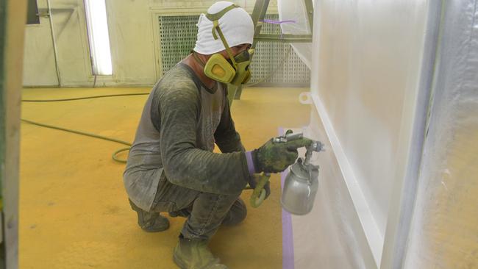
Input: depth of the work boot at (150, 220)
I need it in m. No need to be exact.
Output: 2.3
Input: Can you tell how far the work trousers is from the camera, in m? No need to be exact.
Output: 2.1
Input: Which is farther out, point (469, 124) or the spray gun?
Output: spray gun
Input: Between the respirator mask at (223, 65) and the work boot at (150, 220), what's the distance, in m? No need to be exact.
Output: 0.7
